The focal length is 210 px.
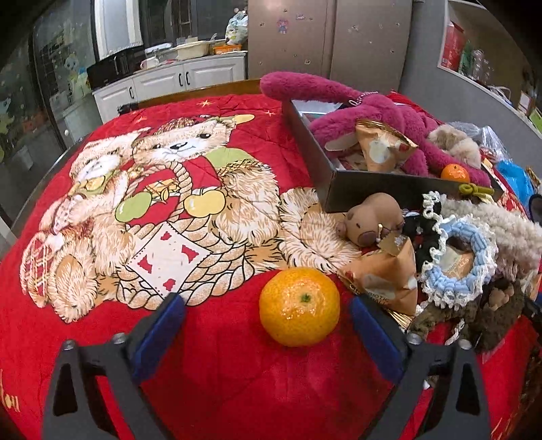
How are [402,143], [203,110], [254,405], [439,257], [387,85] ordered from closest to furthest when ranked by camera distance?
[254,405], [439,257], [402,143], [203,110], [387,85]

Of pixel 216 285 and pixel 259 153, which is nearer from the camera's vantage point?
pixel 216 285

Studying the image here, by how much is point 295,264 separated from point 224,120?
23.0 centimetres

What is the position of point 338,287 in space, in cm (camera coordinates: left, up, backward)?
(-4.3, -3.2, -11.7)

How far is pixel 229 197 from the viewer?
6.28 inches

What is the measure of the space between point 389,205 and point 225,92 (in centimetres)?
50.5

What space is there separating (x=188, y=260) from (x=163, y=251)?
21mm

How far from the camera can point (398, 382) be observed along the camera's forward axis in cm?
4.4

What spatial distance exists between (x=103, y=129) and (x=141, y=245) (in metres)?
0.344

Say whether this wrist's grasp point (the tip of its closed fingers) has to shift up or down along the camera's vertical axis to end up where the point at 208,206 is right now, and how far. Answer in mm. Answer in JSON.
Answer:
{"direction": "up", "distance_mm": 55}

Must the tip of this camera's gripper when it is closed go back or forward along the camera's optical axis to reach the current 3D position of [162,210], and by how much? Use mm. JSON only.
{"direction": "forward", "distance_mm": 20}

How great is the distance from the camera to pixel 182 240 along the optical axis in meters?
0.134

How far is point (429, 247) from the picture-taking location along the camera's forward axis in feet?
0.335

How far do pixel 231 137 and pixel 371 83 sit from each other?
1.178 m

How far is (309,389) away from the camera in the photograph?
0.269ft

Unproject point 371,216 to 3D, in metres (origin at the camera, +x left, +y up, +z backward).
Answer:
(-0.068, 0.011, -0.122)

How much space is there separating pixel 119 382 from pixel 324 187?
0.158 metres

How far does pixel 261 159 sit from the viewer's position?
19.2 centimetres

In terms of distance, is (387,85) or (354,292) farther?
(387,85)

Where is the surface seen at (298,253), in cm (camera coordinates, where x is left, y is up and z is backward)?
(-2.0, -1.3, -13.1)

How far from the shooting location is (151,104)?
39.3 cm

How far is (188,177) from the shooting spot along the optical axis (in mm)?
175

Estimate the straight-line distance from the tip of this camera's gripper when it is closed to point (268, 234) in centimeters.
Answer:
3.5

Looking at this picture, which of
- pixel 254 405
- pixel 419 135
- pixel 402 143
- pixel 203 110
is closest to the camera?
pixel 254 405

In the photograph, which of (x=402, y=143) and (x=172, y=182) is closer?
(x=402, y=143)

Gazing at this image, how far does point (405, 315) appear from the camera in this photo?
0.316ft

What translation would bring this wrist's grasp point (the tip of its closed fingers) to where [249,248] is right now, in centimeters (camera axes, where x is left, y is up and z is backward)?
(1.1, 2.5, -0.2)
